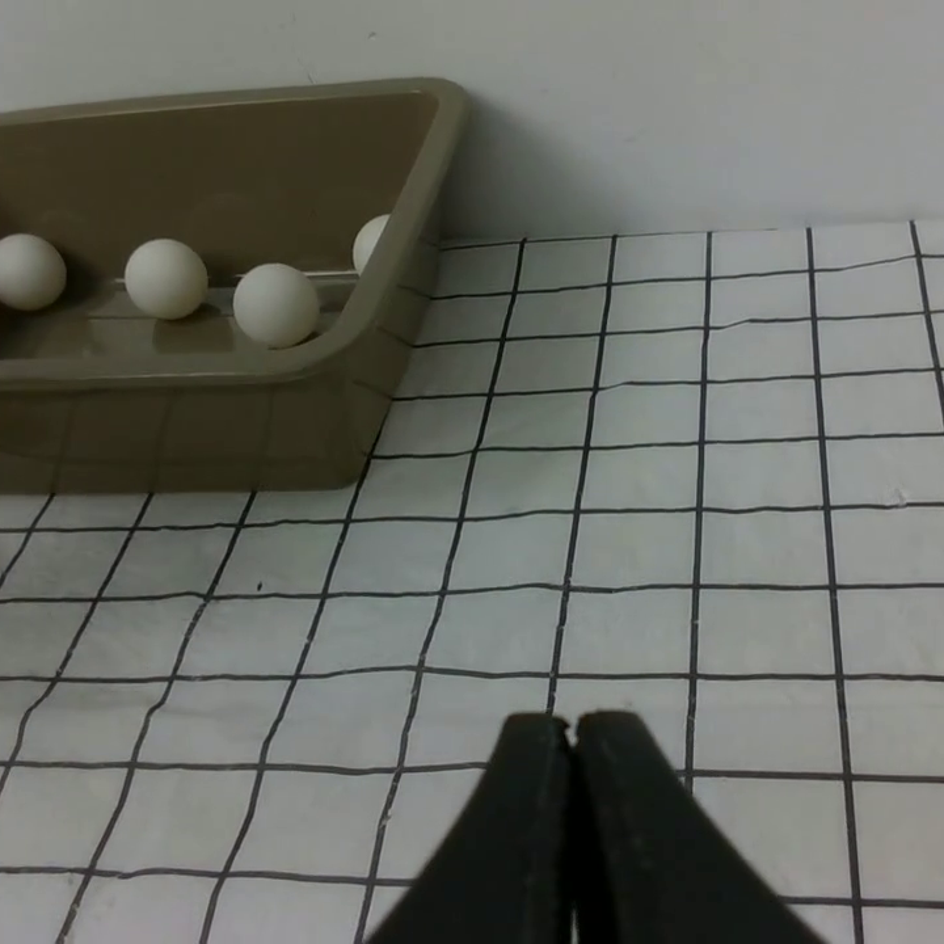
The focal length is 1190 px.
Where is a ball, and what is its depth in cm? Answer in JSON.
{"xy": [20, 264], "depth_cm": 62.2}
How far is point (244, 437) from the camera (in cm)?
47.3
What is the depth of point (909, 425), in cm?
47.7
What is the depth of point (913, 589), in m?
0.414
